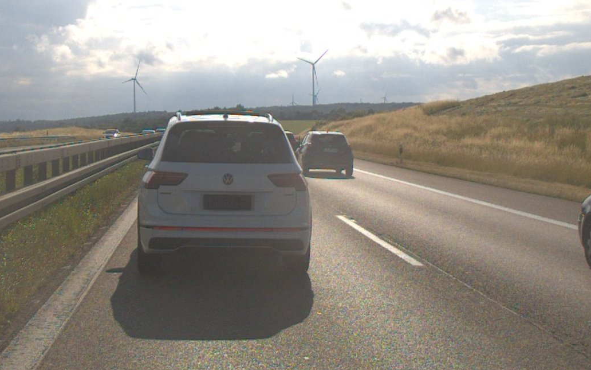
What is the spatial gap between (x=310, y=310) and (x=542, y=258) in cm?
467

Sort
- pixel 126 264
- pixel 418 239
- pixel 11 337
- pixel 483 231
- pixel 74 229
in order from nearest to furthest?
1. pixel 11 337
2. pixel 126 264
3. pixel 74 229
4. pixel 418 239
5. pixel 483 231

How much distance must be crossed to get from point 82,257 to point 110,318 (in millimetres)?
3444

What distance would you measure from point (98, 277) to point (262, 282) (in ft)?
5.55

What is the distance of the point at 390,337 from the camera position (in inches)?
279

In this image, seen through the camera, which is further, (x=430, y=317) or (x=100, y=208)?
(x=100, y=208)

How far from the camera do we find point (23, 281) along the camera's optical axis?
8.61 meters

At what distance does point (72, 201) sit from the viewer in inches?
555

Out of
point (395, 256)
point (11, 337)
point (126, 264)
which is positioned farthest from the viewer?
point (395, 256)

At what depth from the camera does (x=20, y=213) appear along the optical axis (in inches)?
417

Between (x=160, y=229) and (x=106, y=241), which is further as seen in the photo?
(x=106, y=241)

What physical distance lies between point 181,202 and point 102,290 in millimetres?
1091

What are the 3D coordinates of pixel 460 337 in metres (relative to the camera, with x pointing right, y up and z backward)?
(1.23, -1.08, -7.17)

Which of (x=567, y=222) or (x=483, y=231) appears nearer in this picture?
(x=483, y=231)

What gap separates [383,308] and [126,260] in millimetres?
3796

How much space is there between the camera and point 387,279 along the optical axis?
381 inches

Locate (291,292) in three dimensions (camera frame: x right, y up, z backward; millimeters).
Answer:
(-46, -968, -8886)

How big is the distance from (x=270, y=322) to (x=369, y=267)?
10.5 feet

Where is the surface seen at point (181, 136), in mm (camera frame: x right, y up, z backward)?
(-1129, 461, -9133)

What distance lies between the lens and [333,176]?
30429mm

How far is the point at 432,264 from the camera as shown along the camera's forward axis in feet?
35.4

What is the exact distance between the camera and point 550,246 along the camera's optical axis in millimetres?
13035

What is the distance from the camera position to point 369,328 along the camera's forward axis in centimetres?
720
